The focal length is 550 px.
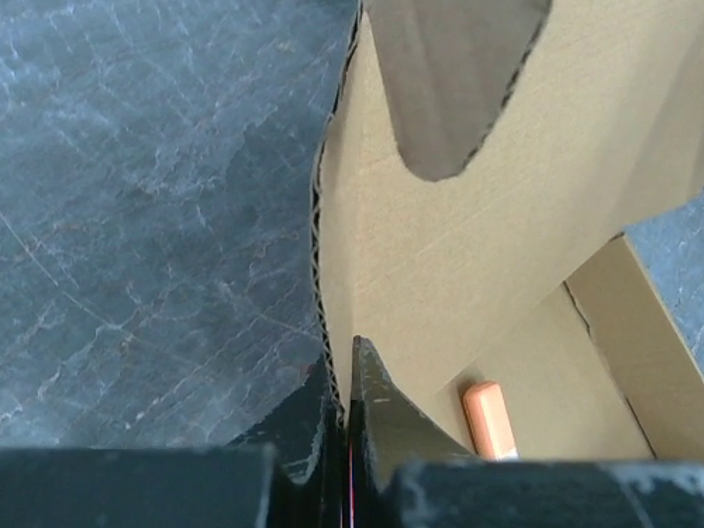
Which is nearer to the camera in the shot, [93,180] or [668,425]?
[93,180]

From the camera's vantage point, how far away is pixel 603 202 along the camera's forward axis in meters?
0.28

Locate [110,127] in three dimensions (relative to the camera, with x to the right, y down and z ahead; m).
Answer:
(-0.126, -0.071, 0.290)

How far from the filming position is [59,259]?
0.869ft

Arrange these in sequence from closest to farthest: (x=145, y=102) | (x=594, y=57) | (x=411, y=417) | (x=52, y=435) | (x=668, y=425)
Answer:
1. (x=411, y=417)
2. (x=594, y=57)
3. (x=52, y=435)
4. (x=145, y=102)
5. (x=668, y=425)

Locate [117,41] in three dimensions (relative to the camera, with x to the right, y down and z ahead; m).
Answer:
(-0.127, -0.121, 0.302)

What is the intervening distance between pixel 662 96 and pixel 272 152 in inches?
8.06

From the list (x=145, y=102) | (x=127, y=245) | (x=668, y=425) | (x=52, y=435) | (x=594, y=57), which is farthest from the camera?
(x=668, y=425)

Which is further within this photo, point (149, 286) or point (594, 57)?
point (149, 286)

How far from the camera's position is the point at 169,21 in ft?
1.04

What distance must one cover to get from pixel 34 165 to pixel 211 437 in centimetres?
16.0

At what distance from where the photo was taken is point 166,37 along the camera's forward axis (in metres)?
0.32

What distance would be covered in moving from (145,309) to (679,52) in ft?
0.90

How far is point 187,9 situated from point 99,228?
143mm

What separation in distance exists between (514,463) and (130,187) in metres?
0.29

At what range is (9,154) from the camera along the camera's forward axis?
0.27m

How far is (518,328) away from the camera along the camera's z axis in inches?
14.44

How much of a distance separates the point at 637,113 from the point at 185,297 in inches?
9.26

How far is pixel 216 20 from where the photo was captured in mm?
332

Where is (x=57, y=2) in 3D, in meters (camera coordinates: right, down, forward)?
(-0.156, -0.138, 0.293)

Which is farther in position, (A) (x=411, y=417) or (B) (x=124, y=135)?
(B) (x=124, y=135)

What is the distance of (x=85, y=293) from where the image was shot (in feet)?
0.87

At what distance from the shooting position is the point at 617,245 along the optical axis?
356 millimetres
